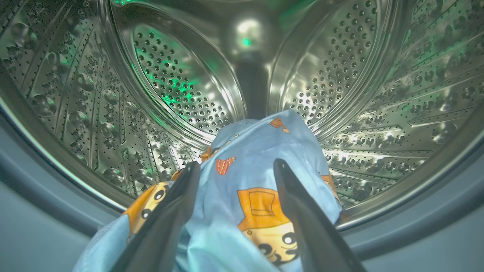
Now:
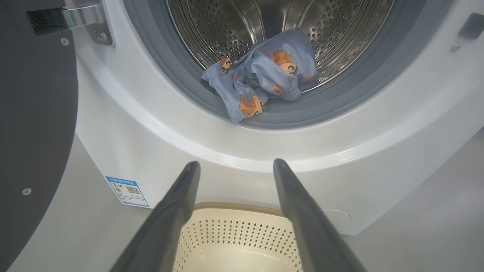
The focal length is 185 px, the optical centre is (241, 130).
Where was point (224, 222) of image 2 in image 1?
out of view
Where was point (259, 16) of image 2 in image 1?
[233, 75]
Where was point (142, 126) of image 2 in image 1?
out of view
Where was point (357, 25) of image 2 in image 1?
[367, 81]
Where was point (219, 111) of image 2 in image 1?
out of view
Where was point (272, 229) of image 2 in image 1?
out of view
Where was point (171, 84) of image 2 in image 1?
out of view
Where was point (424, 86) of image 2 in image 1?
out of view
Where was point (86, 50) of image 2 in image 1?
out of view
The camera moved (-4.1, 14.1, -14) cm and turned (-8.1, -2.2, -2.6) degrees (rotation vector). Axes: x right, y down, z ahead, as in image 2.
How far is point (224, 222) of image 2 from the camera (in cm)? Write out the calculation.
Match in image 1: out of view, so can't triangulate
Estimated depth ≈ 35.2 cm
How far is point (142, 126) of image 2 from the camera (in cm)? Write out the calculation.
Match in image 1: out of view, so can't triangulate
Estimated depth ≈ 26.1 cm
